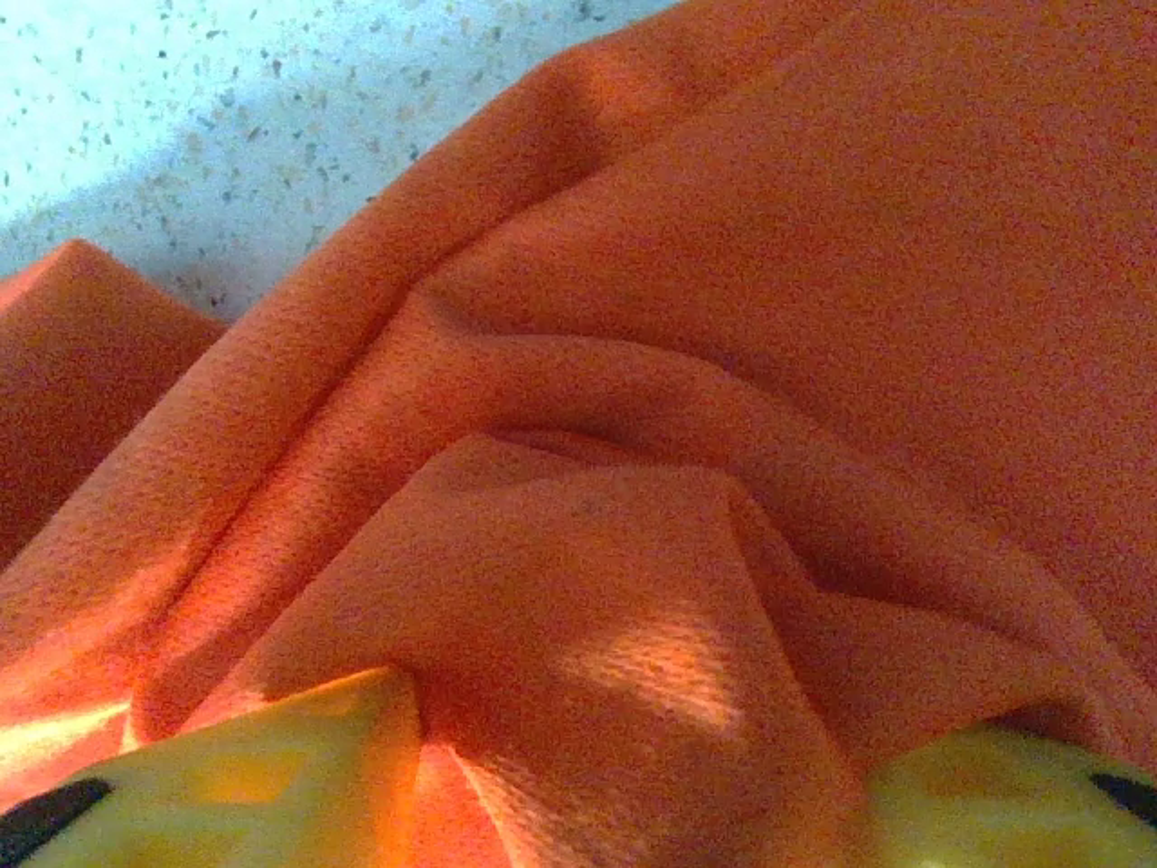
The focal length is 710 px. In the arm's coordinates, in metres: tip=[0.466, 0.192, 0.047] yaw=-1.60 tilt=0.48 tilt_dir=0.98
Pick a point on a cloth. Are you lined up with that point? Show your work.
Cloth: at (705, 424)
Going straight down, the gripper lands at: (591, 704)
Gap right in the picture ≈ 0.012 m
Gap up in the picture ≈ 0.036 m
Picture right, in the arm's axes = (cos(yaw), sin(yaw)) = (cos(-1.60), sin(-1.60)) = (-0.029, -1.000)
Picture up, in the arm's axes = (-sin(yaw), cos(yaw)) = (1.000, -0.029)
Move = gap right * picture right + gap up * picture up = 0.012 * (-0.029, -1.000) + 0.036 * (1.000, -0.029) = (0.036, -0.013) m
Goal = tip + move = (0.466, 0.192) + (0.036, -0.013) = (0.502, 0.179) m
Length of the move = sqrt(0.036^2 + (-0.013)^2) = 0.038 m
Lined up (within 0.02 m)? 0.038 >= 0.02, so no
